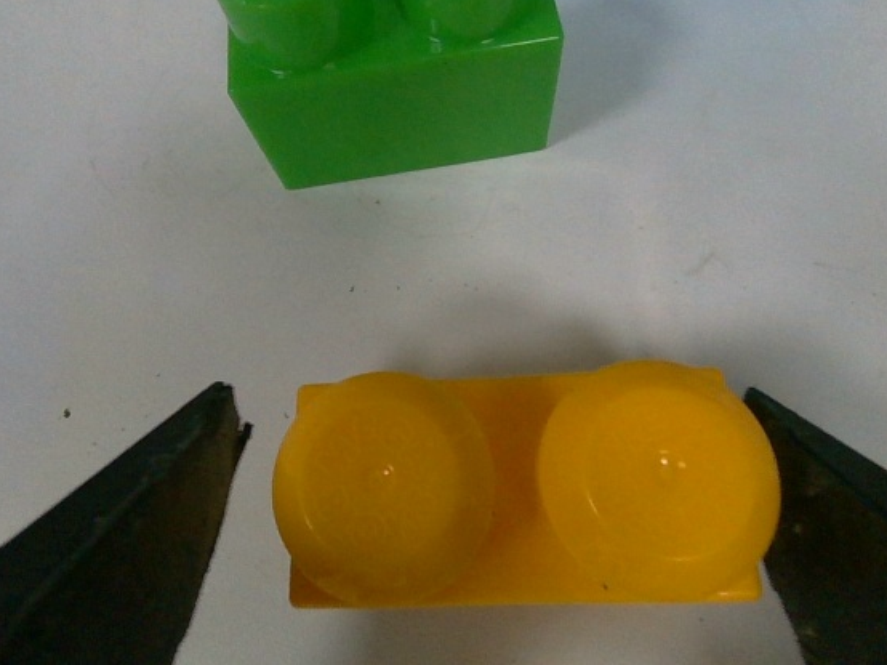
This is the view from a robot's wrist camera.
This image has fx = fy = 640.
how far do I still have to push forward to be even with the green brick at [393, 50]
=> around 0.041 metres
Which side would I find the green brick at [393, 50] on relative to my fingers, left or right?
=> left
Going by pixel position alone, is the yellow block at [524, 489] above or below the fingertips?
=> below
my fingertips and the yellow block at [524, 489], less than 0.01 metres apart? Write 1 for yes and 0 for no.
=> 0
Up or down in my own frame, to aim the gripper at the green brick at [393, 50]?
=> up
